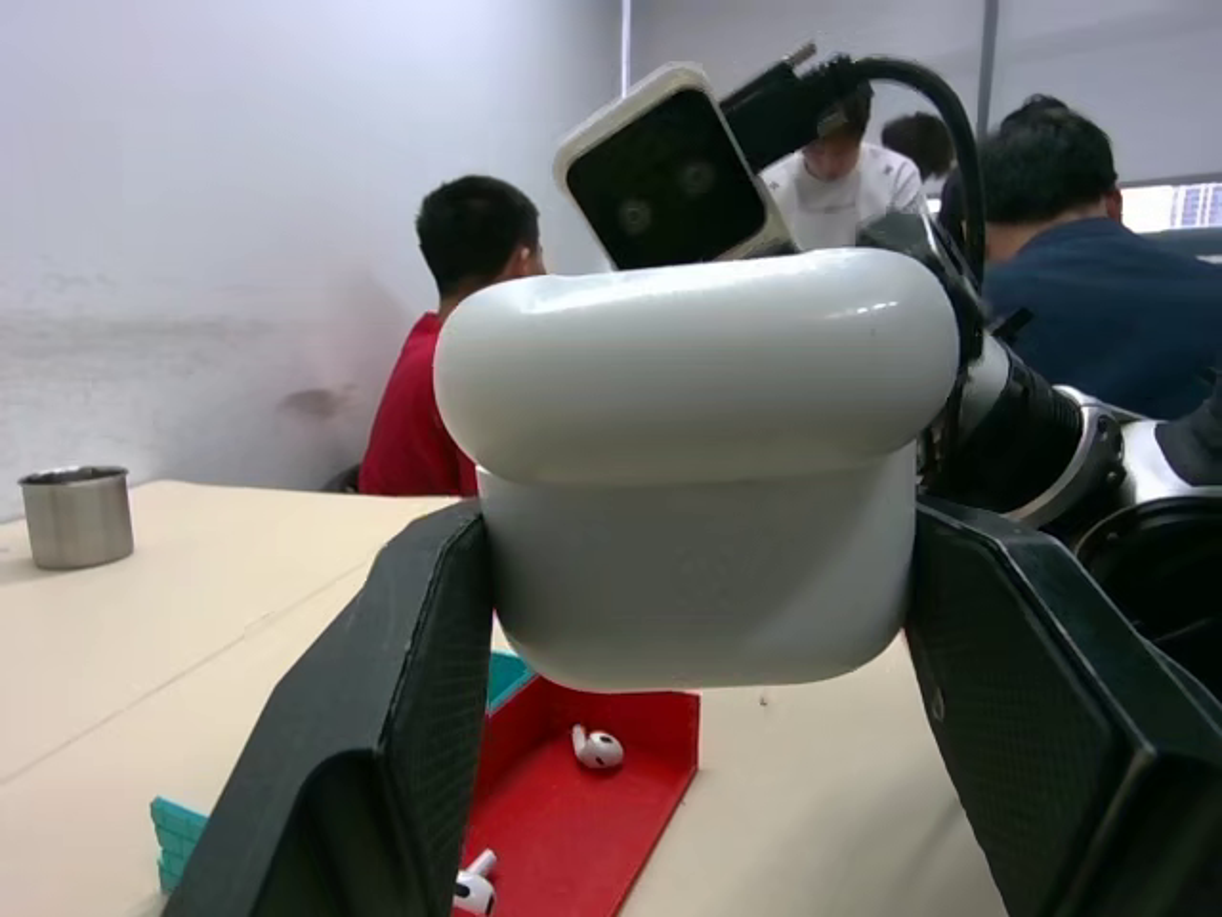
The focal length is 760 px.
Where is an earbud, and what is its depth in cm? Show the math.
Location: (596, 749)
Edge pixels: (574, 743), (623, 758)
Apparent span = sqrt((623 - 574)^2 + (758 - 743)^2) = 51 px
Physical span ≈ 2.4 cm
Depth = focal length * physical span / apparent span = 760 * 2.4 / 51 = 35.8 cm
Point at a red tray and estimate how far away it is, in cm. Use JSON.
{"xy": [569, 803], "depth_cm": 32.5}
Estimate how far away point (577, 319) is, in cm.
7.9
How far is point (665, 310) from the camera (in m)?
0.078
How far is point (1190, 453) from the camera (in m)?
0.272
